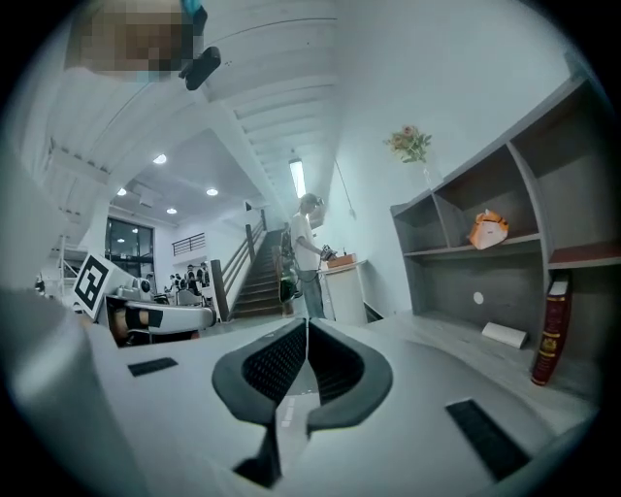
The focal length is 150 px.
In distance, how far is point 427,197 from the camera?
1.523ft

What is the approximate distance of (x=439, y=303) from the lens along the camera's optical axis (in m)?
0.582

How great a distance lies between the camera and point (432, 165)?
0.431m

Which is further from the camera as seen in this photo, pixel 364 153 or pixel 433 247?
pixel 364 153

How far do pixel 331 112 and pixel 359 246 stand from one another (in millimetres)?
1763

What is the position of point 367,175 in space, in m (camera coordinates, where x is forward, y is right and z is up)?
(1.174, 0.508, 0.637)

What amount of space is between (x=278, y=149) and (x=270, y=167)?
0.463 metres

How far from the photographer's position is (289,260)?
169.5 cm

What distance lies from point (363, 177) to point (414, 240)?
837 mm

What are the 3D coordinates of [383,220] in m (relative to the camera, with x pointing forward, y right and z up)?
(1.094, 0.593, 0.211)

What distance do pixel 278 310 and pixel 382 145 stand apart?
113.97 inches

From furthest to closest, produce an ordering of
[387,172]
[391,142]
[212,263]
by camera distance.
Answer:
[212,263], [387,172], [391,142]

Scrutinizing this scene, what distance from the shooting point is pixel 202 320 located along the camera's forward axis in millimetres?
134

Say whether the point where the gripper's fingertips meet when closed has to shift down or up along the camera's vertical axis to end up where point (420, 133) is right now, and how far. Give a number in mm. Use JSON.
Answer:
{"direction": "up", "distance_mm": 504}

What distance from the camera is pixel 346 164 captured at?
5.144 ft

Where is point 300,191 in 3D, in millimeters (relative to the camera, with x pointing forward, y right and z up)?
(2811, -189, 1104)

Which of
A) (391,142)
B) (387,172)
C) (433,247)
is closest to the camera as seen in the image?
(391,142)

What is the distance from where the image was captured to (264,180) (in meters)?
2.525

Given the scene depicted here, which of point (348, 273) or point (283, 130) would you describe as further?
point (283, 130)

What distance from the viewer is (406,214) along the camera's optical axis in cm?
65.6

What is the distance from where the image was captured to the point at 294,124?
5.402 ft

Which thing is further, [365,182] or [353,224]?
[353,224]

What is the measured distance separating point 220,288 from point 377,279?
2923 millimetres

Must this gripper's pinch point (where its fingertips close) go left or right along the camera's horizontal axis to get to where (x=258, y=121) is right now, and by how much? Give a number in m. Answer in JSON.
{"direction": "left", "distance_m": 0.642}

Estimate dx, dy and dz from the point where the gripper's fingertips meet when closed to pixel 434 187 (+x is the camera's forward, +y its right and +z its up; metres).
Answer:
(0.329, 0.479, 0.278)

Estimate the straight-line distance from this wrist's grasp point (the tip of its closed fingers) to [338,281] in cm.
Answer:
124.0

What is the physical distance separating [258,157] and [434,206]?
2.476 m
